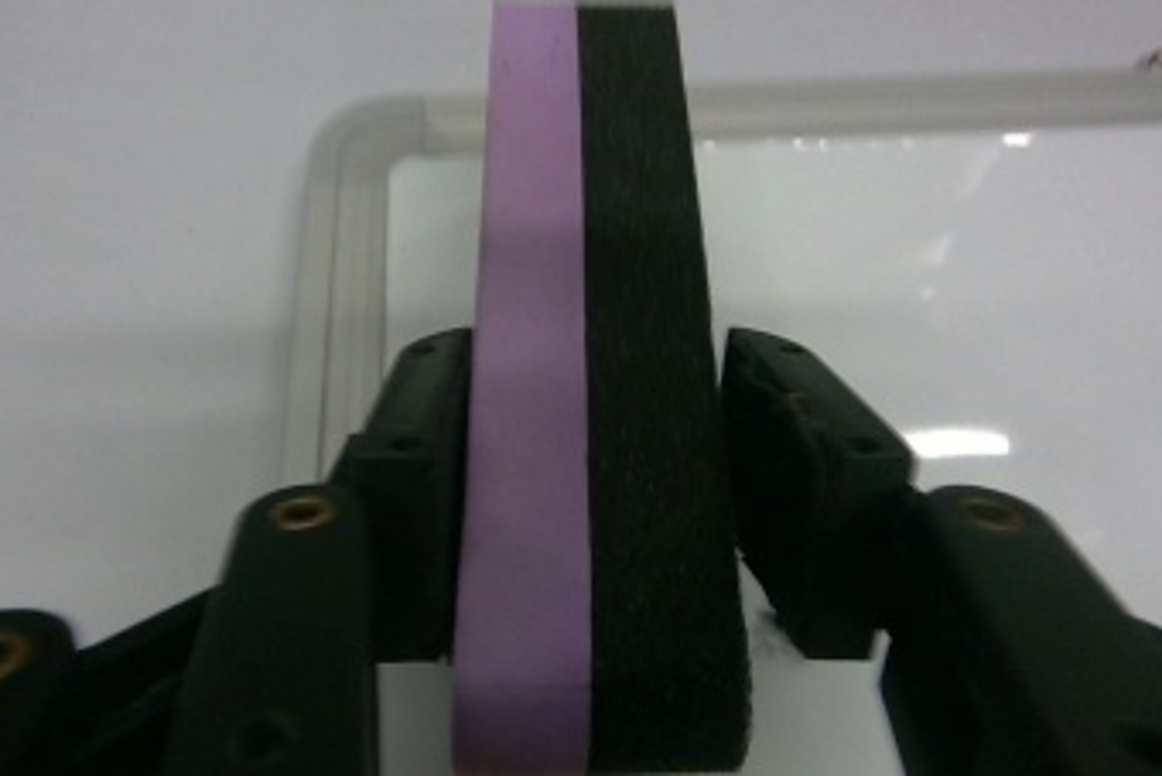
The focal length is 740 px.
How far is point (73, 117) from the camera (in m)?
0.18
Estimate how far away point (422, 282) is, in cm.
15.0
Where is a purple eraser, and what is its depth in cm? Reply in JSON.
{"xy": [521, 620], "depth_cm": 6.4}
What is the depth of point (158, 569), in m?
0.13
